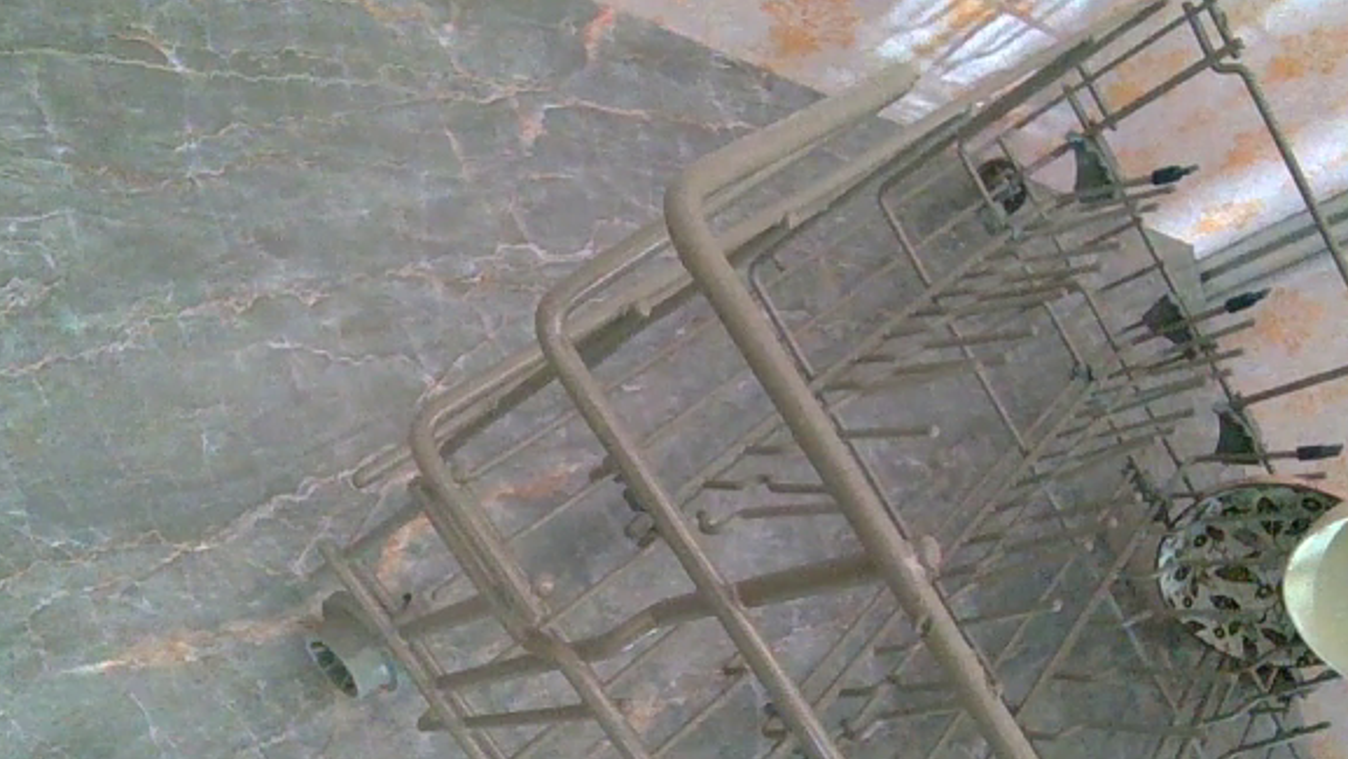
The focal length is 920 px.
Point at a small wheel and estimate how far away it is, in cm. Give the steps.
Pixel: (342, 645)
Edge pixels: (322, 615), (374, 692)
Size in the image = sqrt((374 - 322)^2 + (692 - 615)^2) = 93 px
Real size ≈ 3.0 cm
Depth = focal length * real size / size in the image = 920 * 3.0 / 93 = 29.7 cm
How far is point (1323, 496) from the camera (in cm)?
49.5
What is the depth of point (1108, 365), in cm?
62.0
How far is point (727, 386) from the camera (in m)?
0.429
